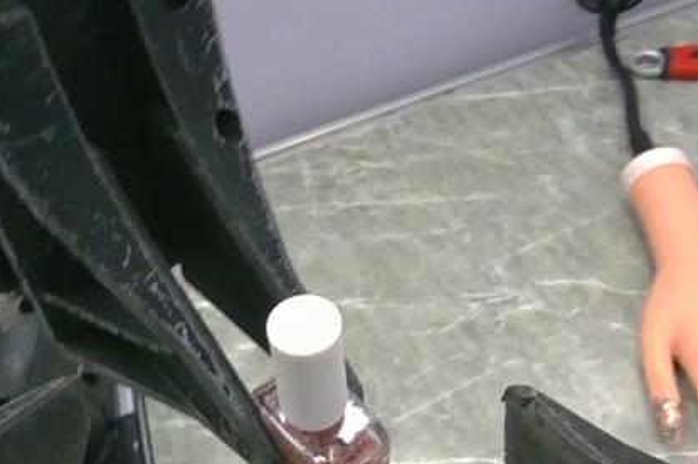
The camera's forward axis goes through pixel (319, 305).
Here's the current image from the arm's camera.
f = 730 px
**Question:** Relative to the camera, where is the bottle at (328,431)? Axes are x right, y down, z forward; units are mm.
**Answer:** (2, 29, 172)

